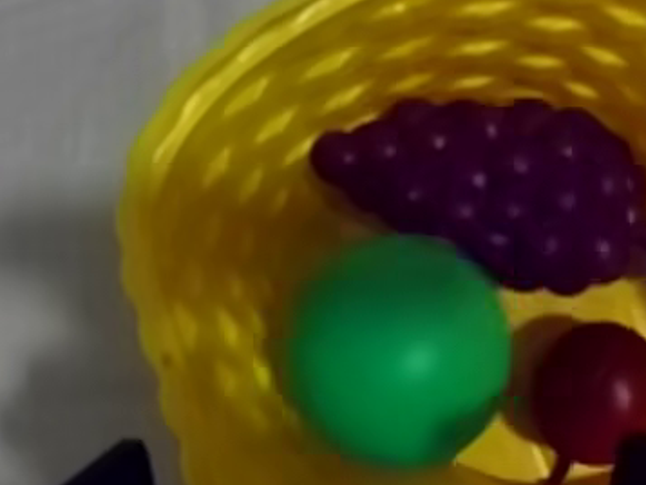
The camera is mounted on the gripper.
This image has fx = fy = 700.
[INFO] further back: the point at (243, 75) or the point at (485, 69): point at (485, 69)
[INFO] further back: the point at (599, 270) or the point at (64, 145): point at (64, 145)
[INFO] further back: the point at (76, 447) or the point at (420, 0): point at (76, 447)
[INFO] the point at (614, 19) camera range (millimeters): 209
